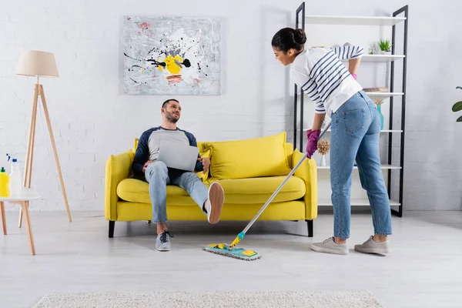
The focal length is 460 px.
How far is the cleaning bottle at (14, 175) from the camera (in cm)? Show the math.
Edge pixels: (14, 156), (16, 196)
Actual size ~ 25.0 cm
Size in pixels = sqrt((16 - 14)**2 + (196 - 156)**2) = 40 px
Depth = focal length * actual size / size in pixels = 460 * 25.0 / 40 = 287.5 cm
